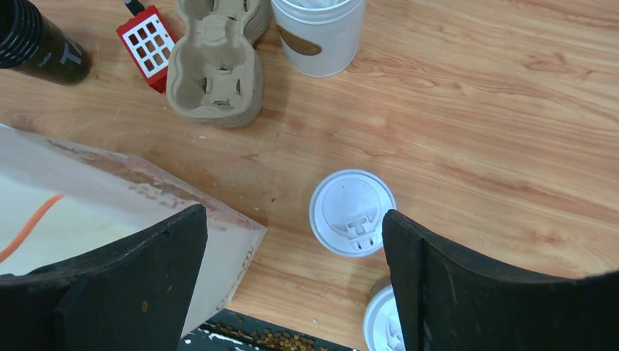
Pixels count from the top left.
Question: Compared with the jaws, is the white lid at (353, 200) on the left or the right? Return JSON.
Answer: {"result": "right"}

Question: Relative to my gripper, is the black round container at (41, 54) on the left or the right? Return JSON.
Answer: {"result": "left"}

Question: Euclidean distance, fingertips → the beige pulp tray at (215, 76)? Report lengths in m. Return JSON.
Answer: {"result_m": 0.309}

